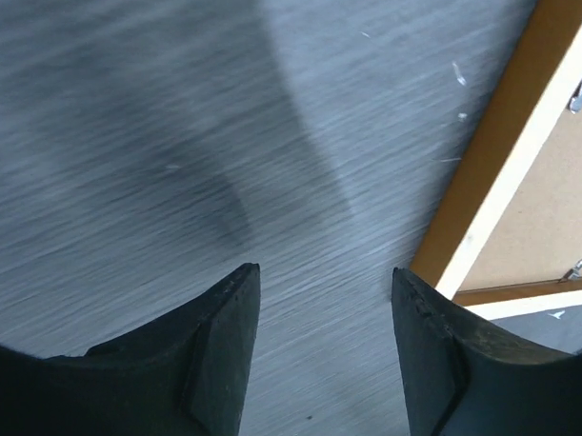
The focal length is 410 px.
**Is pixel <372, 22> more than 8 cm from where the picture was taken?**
Yes

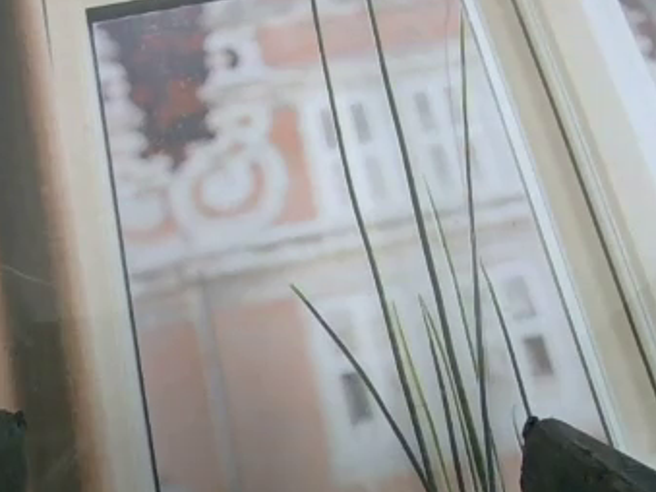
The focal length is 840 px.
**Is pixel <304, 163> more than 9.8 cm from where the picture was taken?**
Yes

